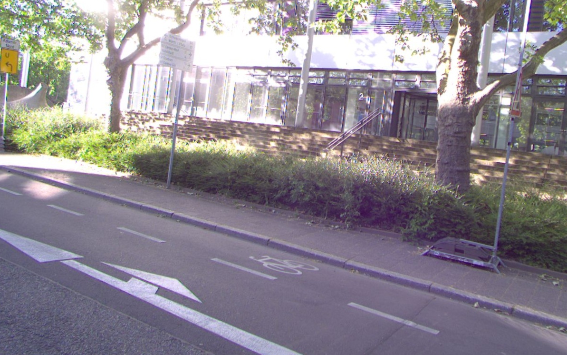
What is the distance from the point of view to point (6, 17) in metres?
21.1

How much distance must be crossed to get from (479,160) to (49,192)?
40.0ft

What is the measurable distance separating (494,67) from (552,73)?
2231 mm

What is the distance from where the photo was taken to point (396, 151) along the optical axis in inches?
652

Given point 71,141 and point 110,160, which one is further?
point 71,141

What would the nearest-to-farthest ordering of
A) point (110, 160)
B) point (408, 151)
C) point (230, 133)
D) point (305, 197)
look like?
point (305, 197), point (110, 160), point (408, 151), point (230, 133)

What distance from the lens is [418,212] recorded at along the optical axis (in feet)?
27.0

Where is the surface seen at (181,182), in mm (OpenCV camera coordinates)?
(-2472, 98, 11654)

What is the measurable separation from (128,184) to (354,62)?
14739mm

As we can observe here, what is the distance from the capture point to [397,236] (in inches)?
328

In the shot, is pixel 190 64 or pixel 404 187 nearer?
pixel 404 187

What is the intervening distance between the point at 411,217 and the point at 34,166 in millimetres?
10040

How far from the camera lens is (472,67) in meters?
8.32

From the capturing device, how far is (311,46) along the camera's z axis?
20.1m

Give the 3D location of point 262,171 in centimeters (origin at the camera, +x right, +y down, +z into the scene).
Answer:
(-47, -14, 1084)

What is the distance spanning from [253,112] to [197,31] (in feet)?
20.2

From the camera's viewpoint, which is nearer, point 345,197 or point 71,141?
point 345,197

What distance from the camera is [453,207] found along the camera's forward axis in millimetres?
7941

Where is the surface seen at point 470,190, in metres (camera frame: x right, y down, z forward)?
(3.50, 0.24, 8.61)

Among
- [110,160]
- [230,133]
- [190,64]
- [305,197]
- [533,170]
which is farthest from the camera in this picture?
[230,133]

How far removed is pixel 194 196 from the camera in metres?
11.0

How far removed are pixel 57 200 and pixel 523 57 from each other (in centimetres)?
841

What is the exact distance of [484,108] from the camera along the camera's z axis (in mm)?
8370
